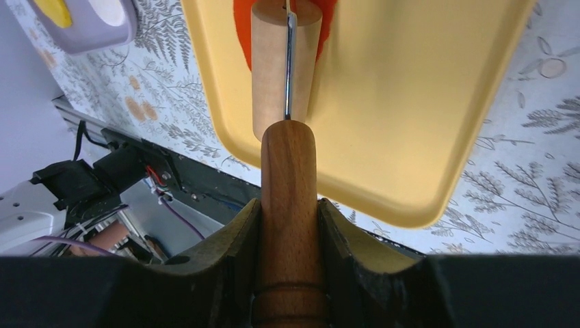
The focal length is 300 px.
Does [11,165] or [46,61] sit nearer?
[46,61]

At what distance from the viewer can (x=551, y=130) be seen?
15.0 centimetres

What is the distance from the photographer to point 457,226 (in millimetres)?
219

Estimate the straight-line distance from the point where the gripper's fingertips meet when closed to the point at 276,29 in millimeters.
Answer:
93

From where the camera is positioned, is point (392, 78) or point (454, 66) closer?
point (454, 66)

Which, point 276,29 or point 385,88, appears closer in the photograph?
point 276,29

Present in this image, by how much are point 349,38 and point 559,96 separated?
0.366 feet

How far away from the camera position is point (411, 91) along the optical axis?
0.18m

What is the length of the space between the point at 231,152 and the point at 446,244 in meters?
0.22

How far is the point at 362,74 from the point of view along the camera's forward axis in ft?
0.62

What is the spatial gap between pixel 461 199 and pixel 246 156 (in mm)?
198

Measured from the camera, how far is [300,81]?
0.593 ft

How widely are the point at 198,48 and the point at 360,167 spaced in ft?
0.56

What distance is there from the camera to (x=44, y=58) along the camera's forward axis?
0.51 metres

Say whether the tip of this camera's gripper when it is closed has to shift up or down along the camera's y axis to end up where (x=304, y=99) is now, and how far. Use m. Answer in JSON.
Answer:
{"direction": "up", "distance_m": 0.063}

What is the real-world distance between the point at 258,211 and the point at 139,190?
61.6cm

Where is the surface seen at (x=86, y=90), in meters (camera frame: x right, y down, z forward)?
(-0.339, -0.127, 0.481)

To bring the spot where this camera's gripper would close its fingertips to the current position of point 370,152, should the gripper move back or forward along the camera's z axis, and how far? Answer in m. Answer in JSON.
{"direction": "forward", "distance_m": 0.073}

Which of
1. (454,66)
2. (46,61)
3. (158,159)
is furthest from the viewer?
(46,61)

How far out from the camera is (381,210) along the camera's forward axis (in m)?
0.24

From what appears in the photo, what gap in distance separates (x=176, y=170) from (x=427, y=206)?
14.44 inches

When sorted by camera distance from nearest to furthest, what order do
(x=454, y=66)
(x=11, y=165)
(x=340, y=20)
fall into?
(x=454, y=66), (x=340, y=20), (x=11, y=165)

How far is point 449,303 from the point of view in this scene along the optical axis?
0.101 ft

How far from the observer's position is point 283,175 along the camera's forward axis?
13.3 centimetres

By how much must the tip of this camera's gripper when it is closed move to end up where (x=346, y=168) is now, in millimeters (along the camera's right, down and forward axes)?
(45, -17, 96)

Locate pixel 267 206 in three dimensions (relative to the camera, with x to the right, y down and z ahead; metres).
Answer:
(-0.011, 0.017, 0.127)

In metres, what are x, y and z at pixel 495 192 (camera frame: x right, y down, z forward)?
(0.129, 0.016, 0.187)
